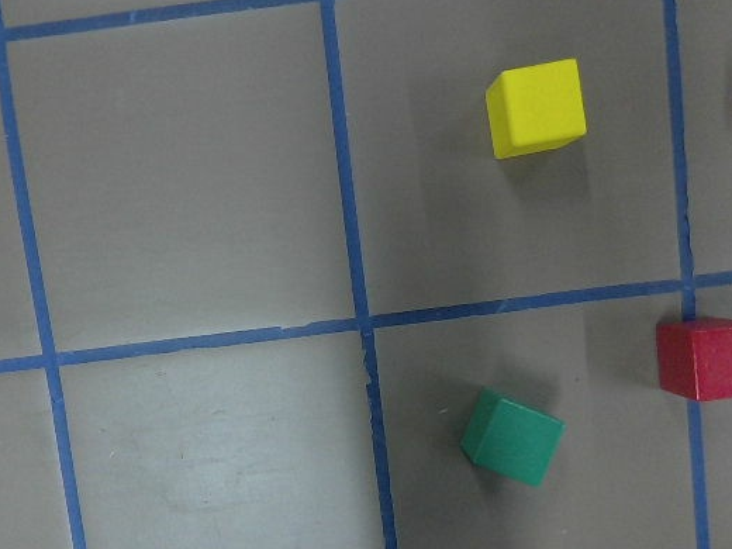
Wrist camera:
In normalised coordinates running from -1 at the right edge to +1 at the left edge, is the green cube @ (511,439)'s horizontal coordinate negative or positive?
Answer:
negative
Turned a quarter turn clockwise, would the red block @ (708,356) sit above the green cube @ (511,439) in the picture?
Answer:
no
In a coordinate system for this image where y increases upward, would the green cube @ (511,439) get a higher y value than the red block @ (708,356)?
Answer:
no
